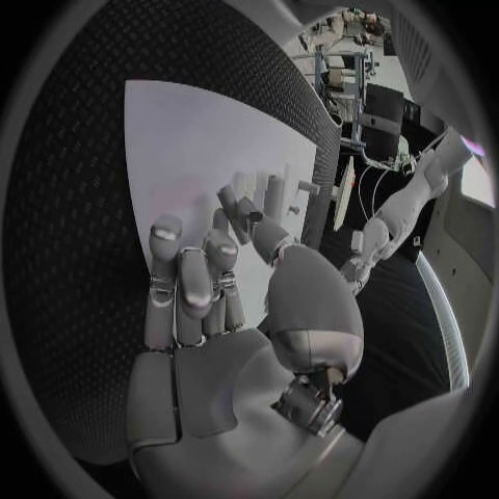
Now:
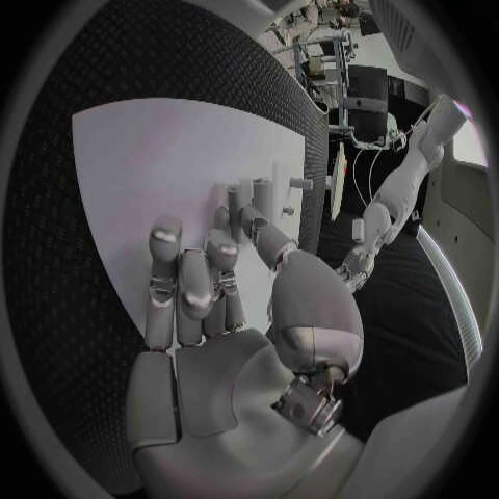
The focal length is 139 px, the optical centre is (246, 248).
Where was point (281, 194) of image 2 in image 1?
[289, 195]
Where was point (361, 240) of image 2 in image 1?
[359, 251]
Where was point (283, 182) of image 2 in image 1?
[292, 184]
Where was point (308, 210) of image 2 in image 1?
[312, 216]
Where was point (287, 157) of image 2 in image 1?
[298, 161]
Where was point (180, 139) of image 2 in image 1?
[207, 128]
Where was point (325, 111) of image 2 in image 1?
[339, 124]
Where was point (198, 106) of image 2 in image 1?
[225, 102]
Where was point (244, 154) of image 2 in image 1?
[260, 152]
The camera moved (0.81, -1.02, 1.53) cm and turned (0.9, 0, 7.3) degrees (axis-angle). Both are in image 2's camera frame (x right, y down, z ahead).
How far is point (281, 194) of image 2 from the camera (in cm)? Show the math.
In image 1: (289, 195)
Lens distortion: too large to triangulate
Depth by eye: about 23.7 cm
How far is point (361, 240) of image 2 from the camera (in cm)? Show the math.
In image 1: (359, 251)
Lens distortion: too large to triangulate
Depth by eye: about 32.0 cm
